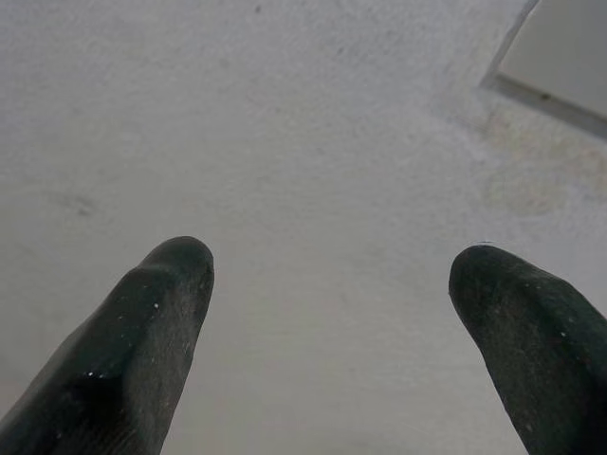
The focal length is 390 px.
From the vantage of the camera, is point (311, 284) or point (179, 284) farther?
point (311, 284)

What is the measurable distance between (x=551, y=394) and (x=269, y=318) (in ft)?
0.691

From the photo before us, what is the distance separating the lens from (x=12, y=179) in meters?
0.251

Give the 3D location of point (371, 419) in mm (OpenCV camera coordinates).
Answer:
(49, 145, 289)

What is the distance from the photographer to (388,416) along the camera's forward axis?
0.283 metres

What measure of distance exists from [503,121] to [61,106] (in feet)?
0.772

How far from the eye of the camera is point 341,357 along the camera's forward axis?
26.6 centimetres

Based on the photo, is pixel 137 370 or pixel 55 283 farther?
pixel 55 283

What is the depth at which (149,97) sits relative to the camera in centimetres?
20.6

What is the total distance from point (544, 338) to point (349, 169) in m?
0.146

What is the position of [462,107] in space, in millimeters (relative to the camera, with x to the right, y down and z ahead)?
(72, -55, 178)

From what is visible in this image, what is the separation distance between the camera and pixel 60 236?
0.871ft

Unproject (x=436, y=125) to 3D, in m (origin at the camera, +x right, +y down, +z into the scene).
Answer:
(0.062, -0.048, 0.184)

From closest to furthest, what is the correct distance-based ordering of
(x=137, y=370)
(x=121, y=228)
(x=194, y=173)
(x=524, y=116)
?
(x=137, y=370) < (x=524, y=116) < (x=194, y=173) < (x=121, y=228)

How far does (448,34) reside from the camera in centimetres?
16.6

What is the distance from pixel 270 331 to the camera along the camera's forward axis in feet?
0.879

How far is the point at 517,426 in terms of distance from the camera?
0.252 feet

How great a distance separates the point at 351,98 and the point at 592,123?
0.107 metres

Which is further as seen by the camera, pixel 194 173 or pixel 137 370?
pixel 194 173

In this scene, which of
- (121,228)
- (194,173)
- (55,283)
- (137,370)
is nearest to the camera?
(137,370)

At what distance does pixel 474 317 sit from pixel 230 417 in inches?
11.25

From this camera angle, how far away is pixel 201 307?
0.094 metres

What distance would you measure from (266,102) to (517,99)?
11.7cm
